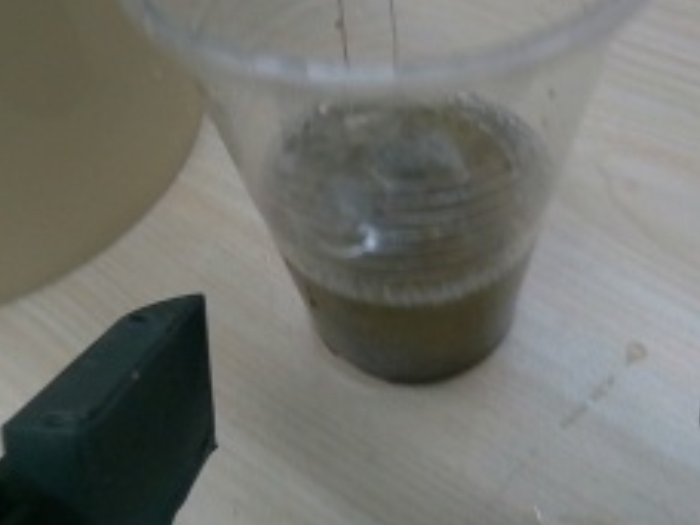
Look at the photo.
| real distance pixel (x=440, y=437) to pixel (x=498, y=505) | 2 cm |
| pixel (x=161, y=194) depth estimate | 19 cm |
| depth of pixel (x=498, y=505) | 13 cm |
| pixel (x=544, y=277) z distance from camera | 16 cm |
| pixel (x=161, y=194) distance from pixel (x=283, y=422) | 8 cm |
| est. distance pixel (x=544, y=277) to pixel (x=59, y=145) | 12 cm |
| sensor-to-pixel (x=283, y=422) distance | 15 cm |
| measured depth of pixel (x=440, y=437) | 14 cm |
